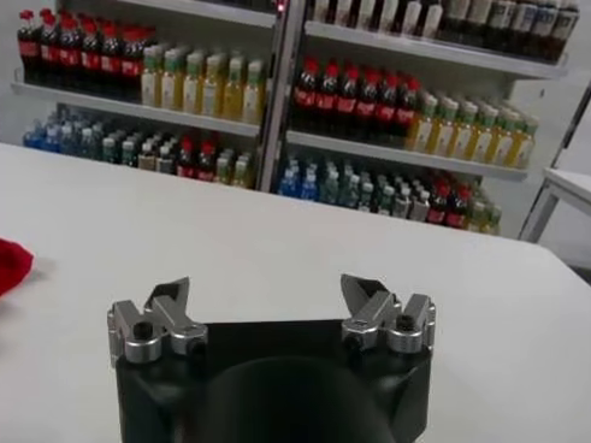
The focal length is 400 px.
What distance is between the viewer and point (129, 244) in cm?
44.8

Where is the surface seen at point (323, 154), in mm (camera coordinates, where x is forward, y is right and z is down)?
(1689, 113, -280)

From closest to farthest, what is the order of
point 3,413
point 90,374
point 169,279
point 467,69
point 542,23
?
point 3,413 < point 90,374 < point 169,279 < point 542,23 < point 467,69

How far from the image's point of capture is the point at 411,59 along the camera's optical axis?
1.588m

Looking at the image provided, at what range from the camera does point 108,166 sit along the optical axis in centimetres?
64.1

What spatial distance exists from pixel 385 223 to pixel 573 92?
1.154m

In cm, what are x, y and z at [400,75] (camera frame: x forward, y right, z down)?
(155.7, 40.0, -56.1)

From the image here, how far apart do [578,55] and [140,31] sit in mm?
1488

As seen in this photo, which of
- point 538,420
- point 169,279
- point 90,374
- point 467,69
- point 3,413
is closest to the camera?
point 3,413

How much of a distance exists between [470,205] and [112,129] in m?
1.440

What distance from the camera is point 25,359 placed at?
28.5 centimetres

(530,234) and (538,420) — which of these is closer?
(538,420)

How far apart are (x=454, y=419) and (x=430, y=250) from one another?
0.978 ft

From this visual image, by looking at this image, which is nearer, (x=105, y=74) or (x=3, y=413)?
(x=3, y=413)

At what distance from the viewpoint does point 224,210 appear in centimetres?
57.7

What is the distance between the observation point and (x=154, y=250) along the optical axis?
448mm

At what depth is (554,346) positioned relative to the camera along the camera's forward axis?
0.430 meters

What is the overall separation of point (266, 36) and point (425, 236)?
1285 millimetres

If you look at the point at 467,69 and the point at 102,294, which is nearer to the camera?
the point at 102,294

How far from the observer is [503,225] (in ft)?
5.406

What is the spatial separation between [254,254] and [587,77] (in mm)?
1382

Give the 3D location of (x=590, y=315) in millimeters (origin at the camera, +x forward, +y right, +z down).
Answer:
(501, 360, 116)

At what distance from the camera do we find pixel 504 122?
1434 millimetres
